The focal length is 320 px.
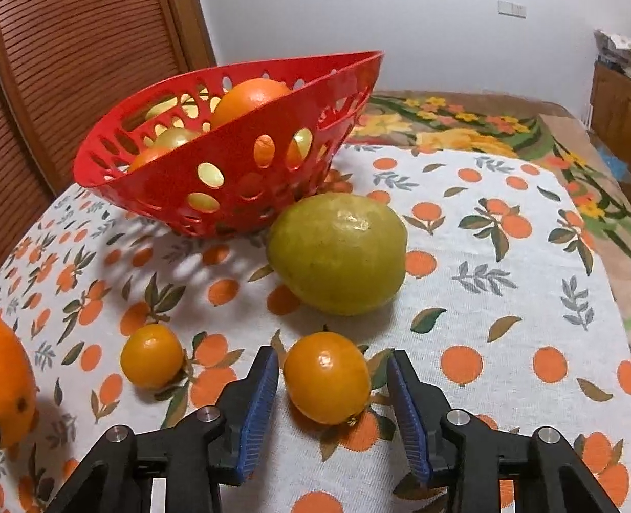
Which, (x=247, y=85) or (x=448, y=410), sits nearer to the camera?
(x=448, y=410)

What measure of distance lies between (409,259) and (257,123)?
0.381ft

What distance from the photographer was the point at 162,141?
0.225m

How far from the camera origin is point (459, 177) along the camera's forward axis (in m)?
0.235

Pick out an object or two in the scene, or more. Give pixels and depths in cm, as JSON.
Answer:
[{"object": "small orange", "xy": [326, 377], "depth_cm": 11.0}]

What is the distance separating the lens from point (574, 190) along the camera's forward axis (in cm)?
60.3

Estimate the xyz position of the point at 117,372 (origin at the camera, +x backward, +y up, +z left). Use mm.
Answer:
(-158, -70, 124)

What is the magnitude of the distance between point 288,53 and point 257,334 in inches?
85.58

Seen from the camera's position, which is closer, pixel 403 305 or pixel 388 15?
pixel 403 305

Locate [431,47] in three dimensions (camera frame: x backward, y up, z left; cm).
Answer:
(-152.1, 128.6, -67.9)

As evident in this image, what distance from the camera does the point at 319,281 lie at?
135 mm

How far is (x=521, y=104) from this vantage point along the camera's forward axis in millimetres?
968

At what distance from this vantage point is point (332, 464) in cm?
11.1

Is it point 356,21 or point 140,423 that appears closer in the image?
point 140,423

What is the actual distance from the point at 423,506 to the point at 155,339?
5.67 inches

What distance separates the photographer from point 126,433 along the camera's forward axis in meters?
0.064

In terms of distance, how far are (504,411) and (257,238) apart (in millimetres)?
185

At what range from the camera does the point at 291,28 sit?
1660 mm
